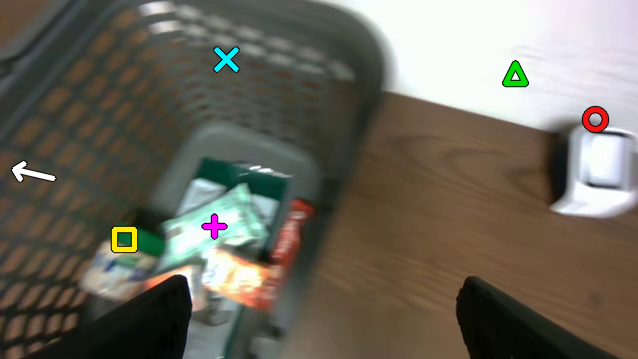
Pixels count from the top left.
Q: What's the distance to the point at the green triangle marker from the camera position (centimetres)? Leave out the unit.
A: 45.6
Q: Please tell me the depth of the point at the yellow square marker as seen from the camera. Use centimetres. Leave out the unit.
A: 39.5
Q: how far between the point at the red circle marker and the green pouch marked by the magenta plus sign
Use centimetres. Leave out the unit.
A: 58.6
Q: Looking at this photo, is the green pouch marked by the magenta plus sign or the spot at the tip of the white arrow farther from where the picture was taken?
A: green pouch marked by the magenta plus sign
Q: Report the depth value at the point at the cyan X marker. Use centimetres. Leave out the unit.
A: 38.0
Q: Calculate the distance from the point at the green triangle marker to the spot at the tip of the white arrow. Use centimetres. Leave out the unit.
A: 59.9
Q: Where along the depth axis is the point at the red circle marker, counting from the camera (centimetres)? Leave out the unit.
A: 48.9
